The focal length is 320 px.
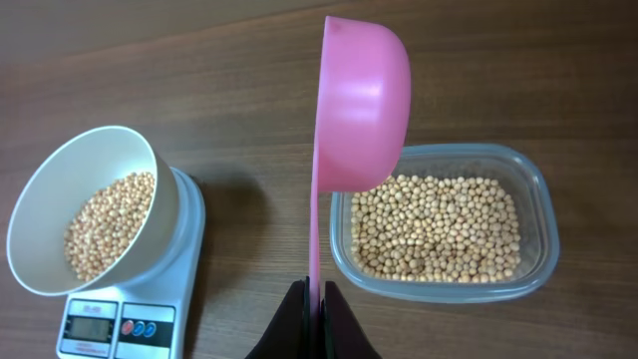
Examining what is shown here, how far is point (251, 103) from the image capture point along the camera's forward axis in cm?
43.6

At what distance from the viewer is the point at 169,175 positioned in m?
0.326

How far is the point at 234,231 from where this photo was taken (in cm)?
36.5

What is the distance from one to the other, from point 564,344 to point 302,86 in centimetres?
37.3

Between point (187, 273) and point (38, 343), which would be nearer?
point (187, 273)

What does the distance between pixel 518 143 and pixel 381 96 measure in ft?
0.931

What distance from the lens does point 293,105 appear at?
41.6cm

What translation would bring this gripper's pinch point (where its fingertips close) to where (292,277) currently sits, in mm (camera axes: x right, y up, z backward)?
(-23, -65, -233)

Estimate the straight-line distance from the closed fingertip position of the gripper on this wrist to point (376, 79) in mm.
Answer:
72

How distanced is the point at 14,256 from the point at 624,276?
53.5 cm

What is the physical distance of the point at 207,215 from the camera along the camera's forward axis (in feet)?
1.254

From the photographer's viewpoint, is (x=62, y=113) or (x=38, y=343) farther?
(x=62, y=113)

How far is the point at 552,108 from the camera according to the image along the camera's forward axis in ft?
1.076

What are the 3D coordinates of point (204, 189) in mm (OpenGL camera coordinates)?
(-137, -13, -398)

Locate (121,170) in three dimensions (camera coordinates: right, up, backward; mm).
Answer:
(-226, 10, -372)

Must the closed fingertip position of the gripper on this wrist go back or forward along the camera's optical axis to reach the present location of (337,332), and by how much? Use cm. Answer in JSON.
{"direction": "back", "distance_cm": 3.1}

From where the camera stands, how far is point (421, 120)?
0.361 m

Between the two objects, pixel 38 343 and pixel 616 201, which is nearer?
pixel 616 201

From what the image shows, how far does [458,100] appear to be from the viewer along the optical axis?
1.179 ft

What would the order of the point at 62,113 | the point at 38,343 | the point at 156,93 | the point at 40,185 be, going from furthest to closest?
the point at 62,113 > the point at 156,93 > the point at 38,343 > the point at 40,185

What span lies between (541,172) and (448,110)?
4.36 inches

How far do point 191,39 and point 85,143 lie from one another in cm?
26.7

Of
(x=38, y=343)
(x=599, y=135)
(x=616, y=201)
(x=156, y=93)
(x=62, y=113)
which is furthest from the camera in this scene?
(x=62, y=113)

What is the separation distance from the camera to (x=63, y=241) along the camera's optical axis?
0.347 m

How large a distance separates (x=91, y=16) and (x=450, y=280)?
64.2 cm

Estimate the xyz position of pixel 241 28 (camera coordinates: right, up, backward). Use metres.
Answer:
(-0.116, 0.236, -0.503)

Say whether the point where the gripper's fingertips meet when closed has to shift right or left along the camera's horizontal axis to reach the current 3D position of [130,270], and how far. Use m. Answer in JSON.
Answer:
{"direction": "left", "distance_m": 0.168}
